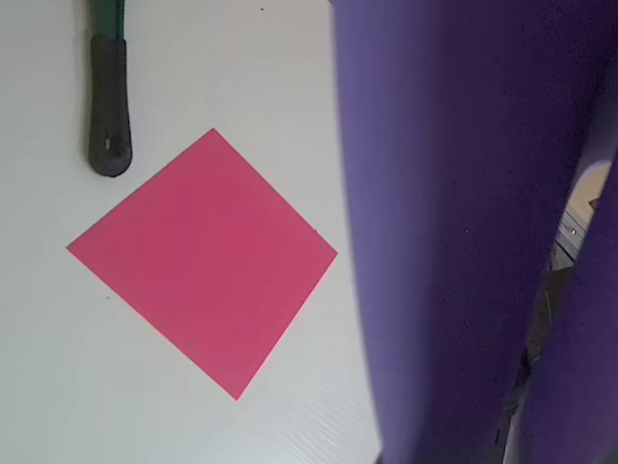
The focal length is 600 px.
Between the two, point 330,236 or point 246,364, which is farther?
point 330,236

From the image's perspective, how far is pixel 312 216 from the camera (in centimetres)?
55.6

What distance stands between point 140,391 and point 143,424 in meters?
0.018

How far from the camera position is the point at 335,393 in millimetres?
503

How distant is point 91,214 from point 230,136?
0.412 feet

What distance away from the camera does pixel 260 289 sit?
50.3 centimetres

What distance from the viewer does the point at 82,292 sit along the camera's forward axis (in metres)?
0.442

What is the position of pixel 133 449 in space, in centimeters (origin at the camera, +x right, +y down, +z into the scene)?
(-9.5, 11.6, 42.4)

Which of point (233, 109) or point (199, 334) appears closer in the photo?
point (199, 334)

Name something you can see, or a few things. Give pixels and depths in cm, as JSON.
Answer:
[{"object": "wrench", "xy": [104, 33], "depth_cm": 50.3}, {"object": "pink paper square", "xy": [204, 262], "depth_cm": 48.9}]

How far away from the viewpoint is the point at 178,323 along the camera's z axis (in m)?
0.465

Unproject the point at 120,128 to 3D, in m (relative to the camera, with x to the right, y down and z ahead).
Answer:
(-0.126, -0.073, 0.478)

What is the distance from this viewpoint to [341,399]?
503 millimetres

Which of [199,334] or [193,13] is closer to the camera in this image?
[199,334]

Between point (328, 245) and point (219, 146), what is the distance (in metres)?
0.120

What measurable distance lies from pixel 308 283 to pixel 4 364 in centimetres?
20.3

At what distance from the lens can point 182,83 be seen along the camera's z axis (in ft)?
1.774

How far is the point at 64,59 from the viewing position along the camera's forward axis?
49.6 centimetres
